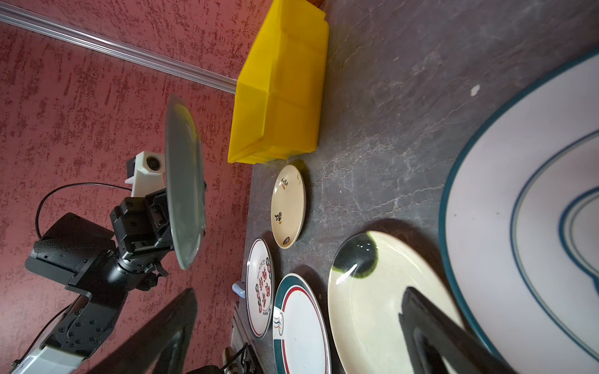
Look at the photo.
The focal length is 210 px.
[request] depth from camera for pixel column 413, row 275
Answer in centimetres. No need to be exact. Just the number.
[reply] 18
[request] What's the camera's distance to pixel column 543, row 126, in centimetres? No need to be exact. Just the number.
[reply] 12
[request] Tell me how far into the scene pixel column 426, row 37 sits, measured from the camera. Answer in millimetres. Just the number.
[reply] 205
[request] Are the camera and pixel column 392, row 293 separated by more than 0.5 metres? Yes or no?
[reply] no
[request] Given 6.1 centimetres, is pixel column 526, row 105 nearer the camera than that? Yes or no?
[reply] no
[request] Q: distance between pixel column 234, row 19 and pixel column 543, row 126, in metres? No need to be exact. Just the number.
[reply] 0.59
